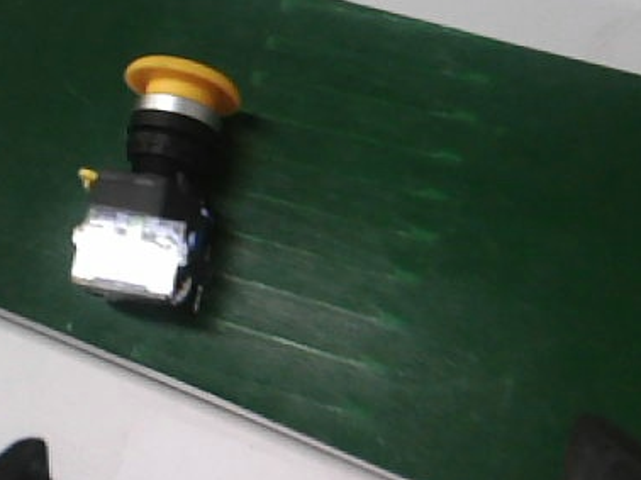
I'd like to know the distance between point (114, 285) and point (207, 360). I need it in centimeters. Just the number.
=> 4
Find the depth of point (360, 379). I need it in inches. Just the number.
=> 10
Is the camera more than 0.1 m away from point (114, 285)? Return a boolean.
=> true
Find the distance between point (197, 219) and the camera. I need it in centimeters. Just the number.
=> 27
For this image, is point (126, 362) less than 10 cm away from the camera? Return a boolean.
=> false
